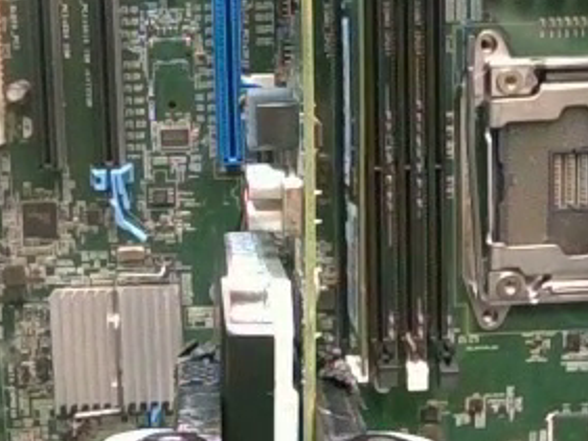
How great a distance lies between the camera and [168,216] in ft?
0.927

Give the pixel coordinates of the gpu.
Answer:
(260, 341)

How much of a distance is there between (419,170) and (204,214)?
0.245 feet

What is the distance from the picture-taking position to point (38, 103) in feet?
0.880

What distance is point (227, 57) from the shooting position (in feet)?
0.880

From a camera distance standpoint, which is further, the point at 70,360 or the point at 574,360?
the point at 574,360

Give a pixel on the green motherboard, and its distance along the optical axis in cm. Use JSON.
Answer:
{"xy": [151, 67], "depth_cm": 27.2}

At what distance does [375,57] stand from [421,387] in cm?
11.0

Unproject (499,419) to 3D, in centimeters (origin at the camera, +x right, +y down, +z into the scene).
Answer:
(7.2, 6.9, 30.7)

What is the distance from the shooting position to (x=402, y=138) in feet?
0.920

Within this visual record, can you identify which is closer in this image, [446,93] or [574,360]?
[446,93]

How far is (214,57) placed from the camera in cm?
27.2

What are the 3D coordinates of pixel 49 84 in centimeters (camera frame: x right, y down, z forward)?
(-8.2, -4.5, 26.8)

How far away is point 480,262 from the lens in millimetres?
290

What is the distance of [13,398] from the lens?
0.953 ft

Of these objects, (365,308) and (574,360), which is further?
(574,360)

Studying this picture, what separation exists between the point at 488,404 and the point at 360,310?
70 millimetres

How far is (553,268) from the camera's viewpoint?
0.291 metres

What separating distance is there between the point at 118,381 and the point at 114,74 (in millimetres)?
106
